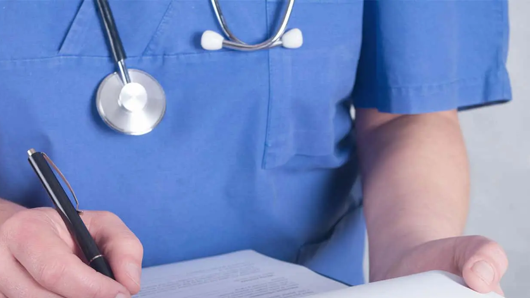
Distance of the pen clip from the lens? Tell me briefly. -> In this image, the depth of the pen clip is roughly 0.609 metres.
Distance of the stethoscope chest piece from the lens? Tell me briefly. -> In this image, the depth of the stethoscope chest piece is roughly 0.640 metres.
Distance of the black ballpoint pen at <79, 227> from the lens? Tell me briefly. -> In this image, the depth of the black ballpoint pen at <79, 227> is roughly 0.553 metres.
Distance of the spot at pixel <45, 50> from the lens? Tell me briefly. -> In this image, the depth of the spot at pixel <45, 50> is roughly 0.639 metres.
